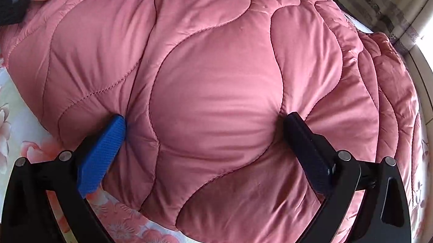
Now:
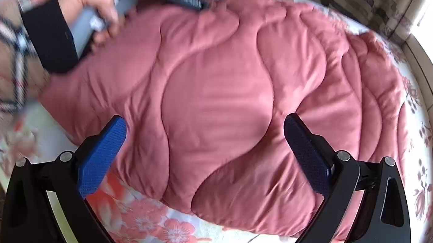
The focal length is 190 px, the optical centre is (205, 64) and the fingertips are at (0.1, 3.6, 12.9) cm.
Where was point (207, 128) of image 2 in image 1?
[203, 130]
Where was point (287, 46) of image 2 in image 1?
[304, 37]
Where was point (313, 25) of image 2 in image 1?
[329, 17]
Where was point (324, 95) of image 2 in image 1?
[340, 99]
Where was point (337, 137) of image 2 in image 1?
[352, 147]
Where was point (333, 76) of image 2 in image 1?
[349, 78]
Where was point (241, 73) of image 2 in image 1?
[250, 64]
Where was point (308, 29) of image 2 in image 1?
[324, 20]
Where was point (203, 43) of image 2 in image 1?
[207, 23]
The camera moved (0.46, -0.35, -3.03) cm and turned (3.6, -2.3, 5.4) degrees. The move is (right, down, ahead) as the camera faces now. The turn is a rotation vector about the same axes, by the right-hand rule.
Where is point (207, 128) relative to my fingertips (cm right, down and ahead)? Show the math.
Same point in image 1: (203, 130)
Lens distortion: small
Corrected for the turn = (203, 130) rotated by (-3.6, 2.3, -5.4) degrees = (218, 143)
Shift in y = 143 - 128 = 15 px
Pixels from centre = 143 - 64 = 79 px
Depth = (focal length * move down - pixels from centre * move ahead) / shift = (190 * (-0.35) - 79 * (-3.03)) / 15 = (-66.5 - (-239.37)) / 15 = 172.87 / 15 = 11.5 cm
Right of the camera = (x - centre x) * depth / focal length = (207 - 205) * 11.5 / 190 = 0.1 cm
Down from the camera = (y - centre y) * depth / focal length = (128 - 64) * 11.5 / 190 = 3.9 cm
Offset = (right, down, depth) - fingertips = (0.1, 3.9, 11.5) - (0.1, 3.6, 12.9) = (0.0, 0.3, -1.4) cm
Between the fingers? yes
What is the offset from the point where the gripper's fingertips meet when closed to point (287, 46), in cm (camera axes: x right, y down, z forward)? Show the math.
Same point in image 1: (304, 37)
Lens distortion: too large to triangulate
Depth by eye ~ 16.0 cm
Right of the camera ~ 7.5 cm
Down from the camera ~ -1.7 cm
Offset = (right, down, depth) - fingertips = (7.5, -1.7, 16.0) - (0.1, 3.6, 12.9) = (7.4, -5.3, 3.1) cm
Between the fingers? no
